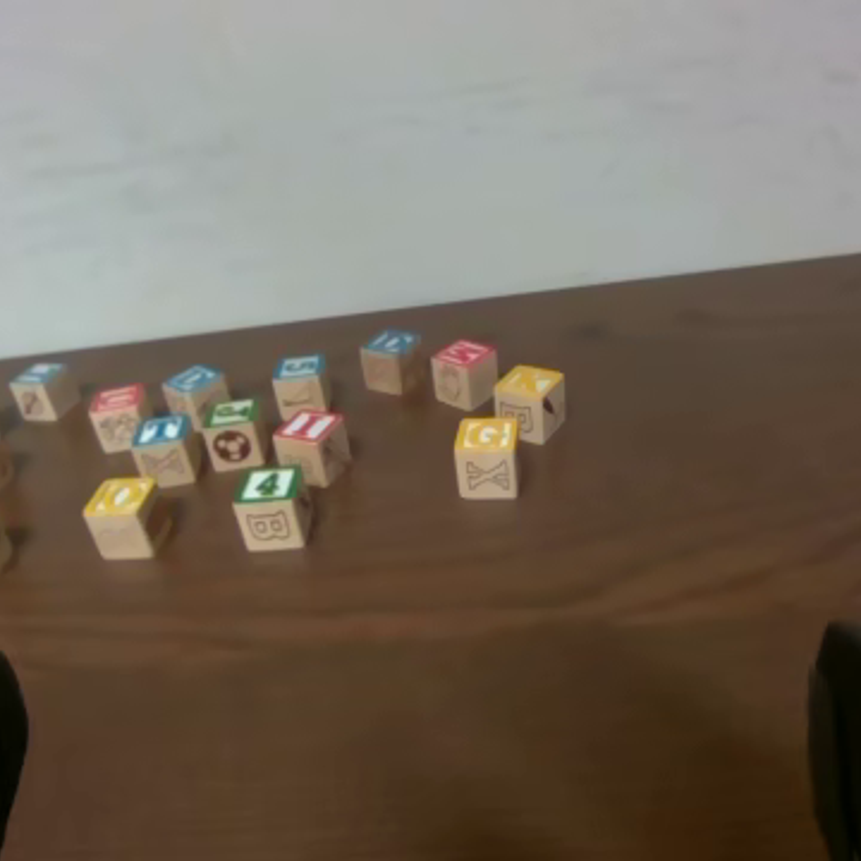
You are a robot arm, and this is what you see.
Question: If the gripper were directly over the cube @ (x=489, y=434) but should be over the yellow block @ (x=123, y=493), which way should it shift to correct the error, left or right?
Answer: left

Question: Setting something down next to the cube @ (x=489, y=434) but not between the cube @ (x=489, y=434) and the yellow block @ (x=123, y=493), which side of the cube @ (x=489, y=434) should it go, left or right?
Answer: right

